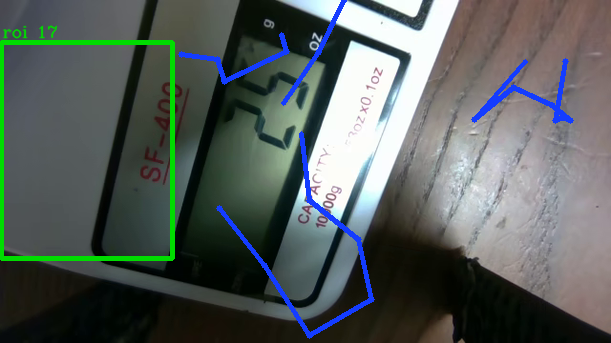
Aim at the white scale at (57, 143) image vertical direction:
up
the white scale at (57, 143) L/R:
left
